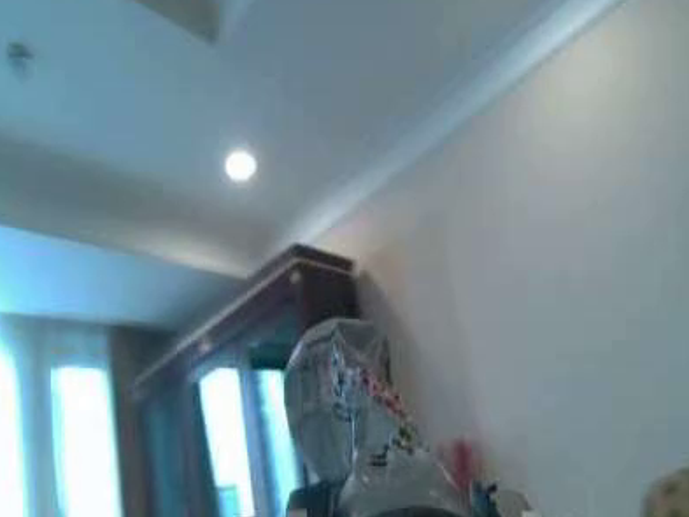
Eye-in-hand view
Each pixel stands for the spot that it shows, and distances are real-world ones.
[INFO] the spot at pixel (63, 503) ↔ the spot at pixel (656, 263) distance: 306 cm
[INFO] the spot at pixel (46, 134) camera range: 243 cm
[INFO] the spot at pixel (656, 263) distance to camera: 199 cm
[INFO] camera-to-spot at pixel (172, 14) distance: 210 cm
